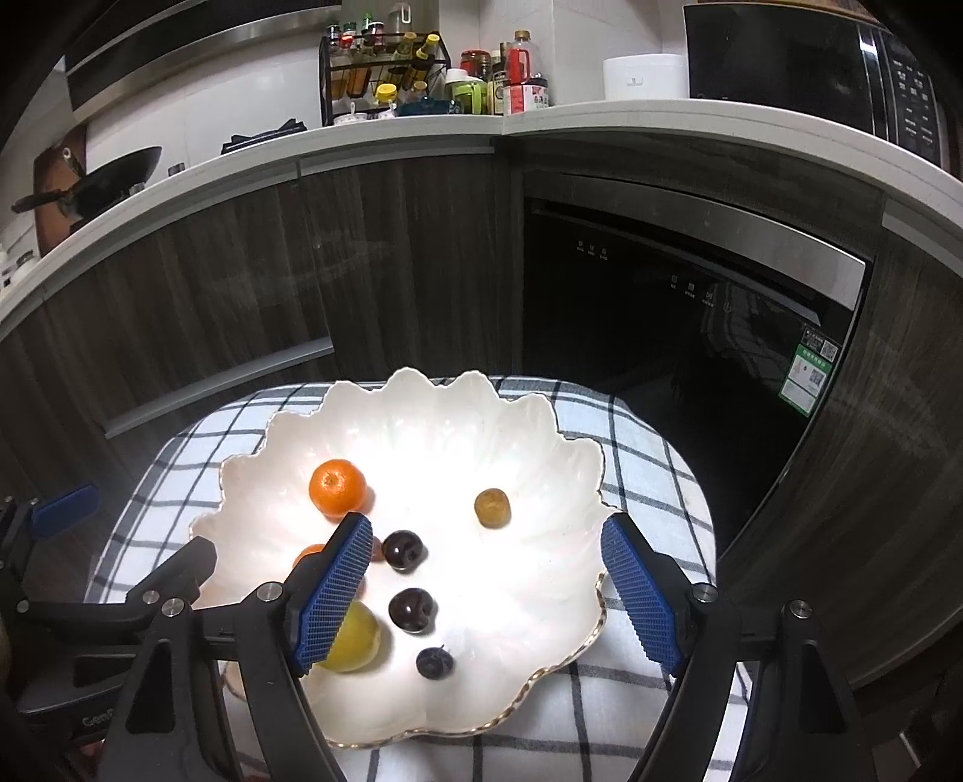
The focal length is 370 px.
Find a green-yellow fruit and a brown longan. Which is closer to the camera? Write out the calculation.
Green-yellow fruit: pixel (356, 641), depth ≈ 16.3 cm
Brown longan: pixel (492, 509), depth ≈ 25.6 cm
Comparison: 16.3 < 25.6
Answer: green-yellow fruit
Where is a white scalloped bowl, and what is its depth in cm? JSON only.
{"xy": [542, 482], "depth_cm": 26.6}
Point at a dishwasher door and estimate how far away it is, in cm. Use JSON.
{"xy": [662, 313], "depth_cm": 44.4}
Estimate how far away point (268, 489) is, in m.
0.260
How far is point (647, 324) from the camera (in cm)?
47.7
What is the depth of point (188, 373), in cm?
54.0
